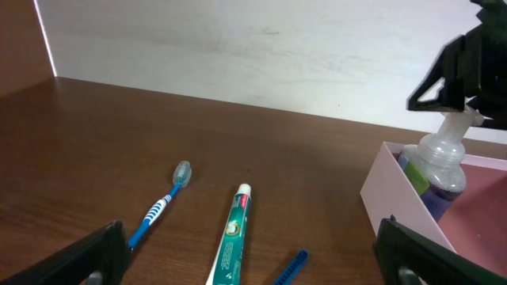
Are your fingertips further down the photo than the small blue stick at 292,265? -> No.
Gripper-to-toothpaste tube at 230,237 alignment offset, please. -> Left by 0.025 metres, then down by 0.138 metres.
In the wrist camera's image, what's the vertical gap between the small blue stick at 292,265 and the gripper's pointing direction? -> Down by 0.156 metres.
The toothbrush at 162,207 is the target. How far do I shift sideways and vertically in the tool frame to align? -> Left by 0.108 metres, then down by 0.130 metres.
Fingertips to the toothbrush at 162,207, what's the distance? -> 0.238 metres.
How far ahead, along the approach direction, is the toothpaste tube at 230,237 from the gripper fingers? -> 0.131 metres.
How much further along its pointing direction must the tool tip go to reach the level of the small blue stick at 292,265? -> 0.110 metres.
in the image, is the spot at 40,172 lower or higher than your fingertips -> Higher.
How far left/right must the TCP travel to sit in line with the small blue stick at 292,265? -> Right by 0.040 metres.
